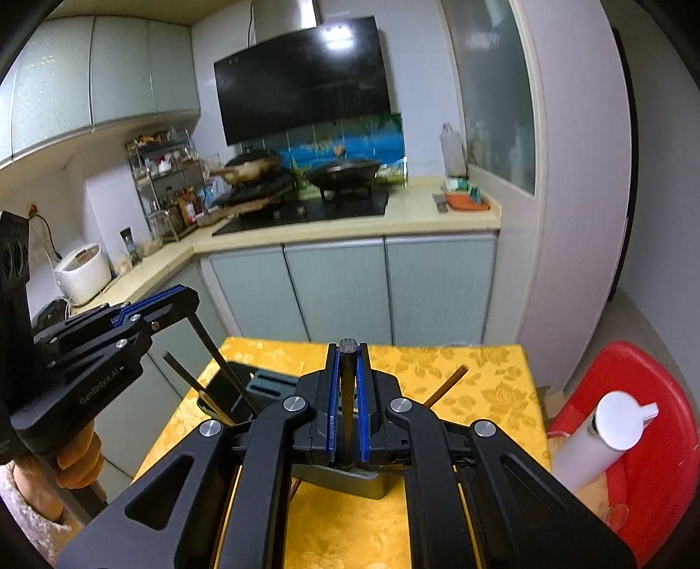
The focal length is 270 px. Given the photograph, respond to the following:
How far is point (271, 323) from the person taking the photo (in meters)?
1.168

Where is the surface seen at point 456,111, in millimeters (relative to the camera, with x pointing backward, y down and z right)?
(-1024, -849, 529)

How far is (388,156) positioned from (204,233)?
97.8 cm

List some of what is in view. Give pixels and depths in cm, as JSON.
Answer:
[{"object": "holder", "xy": [262, 385], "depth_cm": 26.9}]

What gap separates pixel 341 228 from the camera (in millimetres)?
874

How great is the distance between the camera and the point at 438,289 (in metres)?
0.930

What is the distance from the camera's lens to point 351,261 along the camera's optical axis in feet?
3.066

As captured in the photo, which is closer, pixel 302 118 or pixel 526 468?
pixel 526 468

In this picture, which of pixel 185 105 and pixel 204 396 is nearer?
pixel 204 396

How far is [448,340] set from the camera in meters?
1.052

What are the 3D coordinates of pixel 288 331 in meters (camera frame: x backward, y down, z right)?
(-1.173, 0.198, -0.264)

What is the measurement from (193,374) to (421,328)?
993mm

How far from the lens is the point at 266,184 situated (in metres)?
1.040

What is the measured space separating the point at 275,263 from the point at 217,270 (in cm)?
30.0

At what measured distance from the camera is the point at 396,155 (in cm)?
120.4

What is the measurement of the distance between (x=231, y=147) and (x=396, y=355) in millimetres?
1445

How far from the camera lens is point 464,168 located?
1064 mm

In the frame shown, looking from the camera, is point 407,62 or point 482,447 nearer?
point 482,447
